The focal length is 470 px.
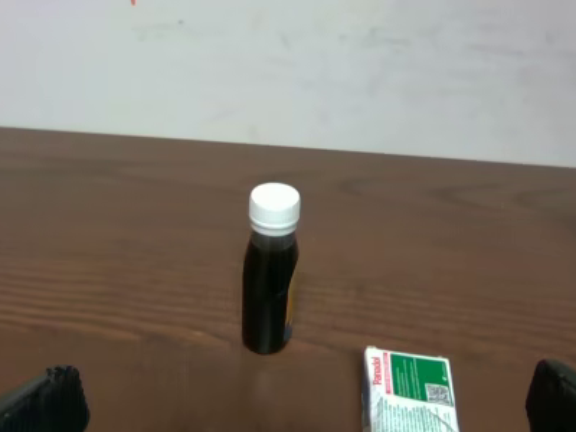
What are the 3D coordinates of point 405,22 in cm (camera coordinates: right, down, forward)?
(13.5, -22.2, 53.5)

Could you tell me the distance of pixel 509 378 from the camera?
0.309m

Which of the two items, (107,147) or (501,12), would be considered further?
(107,147)

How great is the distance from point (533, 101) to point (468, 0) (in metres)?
0.152

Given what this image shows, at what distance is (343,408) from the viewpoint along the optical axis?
0.283 m

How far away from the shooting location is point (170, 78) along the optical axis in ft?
1.927

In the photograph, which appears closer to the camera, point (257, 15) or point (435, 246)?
point (435, 246)

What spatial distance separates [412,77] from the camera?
1.861 ft

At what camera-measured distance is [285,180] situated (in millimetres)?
542

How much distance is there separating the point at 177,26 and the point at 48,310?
362 mm

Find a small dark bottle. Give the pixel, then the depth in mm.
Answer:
(270, 272), 283 mm

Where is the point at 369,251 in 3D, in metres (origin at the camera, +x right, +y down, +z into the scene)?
(0.075, 0.032, 0.430)

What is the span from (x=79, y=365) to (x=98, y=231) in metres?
0.164

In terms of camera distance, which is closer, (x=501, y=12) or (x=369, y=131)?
(x=501, y=12)

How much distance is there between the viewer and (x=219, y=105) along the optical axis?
601mm

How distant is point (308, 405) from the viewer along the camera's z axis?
0.932 ft

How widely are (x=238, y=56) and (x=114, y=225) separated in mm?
257

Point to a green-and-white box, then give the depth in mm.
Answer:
[411,411], 246 mm

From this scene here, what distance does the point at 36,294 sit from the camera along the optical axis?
358 mm
